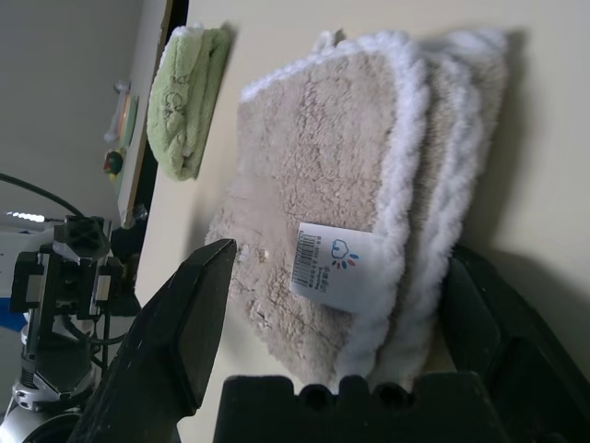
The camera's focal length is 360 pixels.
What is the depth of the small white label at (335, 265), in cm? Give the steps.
Physical span: about 2.6 cm
Endpoints: (329, 306), (341, 228)
Span in pixels = sqrt((341 - 329)^2 + (306 - 228)^2) = 79 px
Depth = focal length * physical span / span in pixels = 360 * 2.6 / 79 = 11.8 cm
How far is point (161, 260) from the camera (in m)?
0.506
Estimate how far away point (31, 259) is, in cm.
26.1
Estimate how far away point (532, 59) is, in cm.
10.5
